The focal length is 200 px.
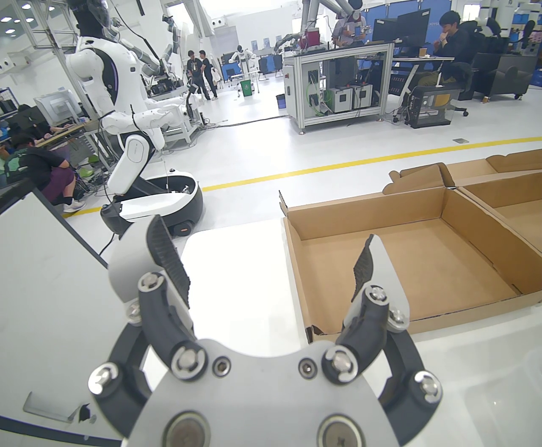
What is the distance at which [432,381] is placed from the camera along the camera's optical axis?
0.061 meters

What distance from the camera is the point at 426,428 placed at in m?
0.182

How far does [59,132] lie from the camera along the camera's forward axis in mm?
2770

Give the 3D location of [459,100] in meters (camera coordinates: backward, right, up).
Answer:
(-2.902, 3.079, 1.988)

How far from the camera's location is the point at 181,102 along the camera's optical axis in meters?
1.064

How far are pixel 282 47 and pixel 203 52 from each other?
6.424 ft

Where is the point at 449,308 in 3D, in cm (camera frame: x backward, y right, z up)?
(-26.2, 25.5, -11.3)

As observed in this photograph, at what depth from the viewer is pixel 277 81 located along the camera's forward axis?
5524 mm

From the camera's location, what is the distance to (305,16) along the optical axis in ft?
8.221

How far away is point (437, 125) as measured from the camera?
2358 mm

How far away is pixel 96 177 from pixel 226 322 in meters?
3.528

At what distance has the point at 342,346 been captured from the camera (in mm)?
69

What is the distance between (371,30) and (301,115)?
5.441 ft

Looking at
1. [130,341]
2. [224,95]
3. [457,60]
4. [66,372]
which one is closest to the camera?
[130,341]

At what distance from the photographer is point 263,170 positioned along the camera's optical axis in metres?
2.220

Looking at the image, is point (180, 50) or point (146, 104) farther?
point (180, 50)

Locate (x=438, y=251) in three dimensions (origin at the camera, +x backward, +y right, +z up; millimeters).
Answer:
(-335, 301, -43)

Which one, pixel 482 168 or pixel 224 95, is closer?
pixel 482 168

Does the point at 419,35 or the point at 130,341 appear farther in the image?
the point at 419,35

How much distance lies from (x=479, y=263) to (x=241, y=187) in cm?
187.2

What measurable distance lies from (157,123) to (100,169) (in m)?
2.781

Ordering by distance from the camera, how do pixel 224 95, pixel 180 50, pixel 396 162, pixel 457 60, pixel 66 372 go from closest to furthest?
pixel 66 372 < pixel 396 162 < pixel 457 60 < pixel 180 50 < pixel 224 95

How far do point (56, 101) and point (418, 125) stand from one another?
4929 millimetres
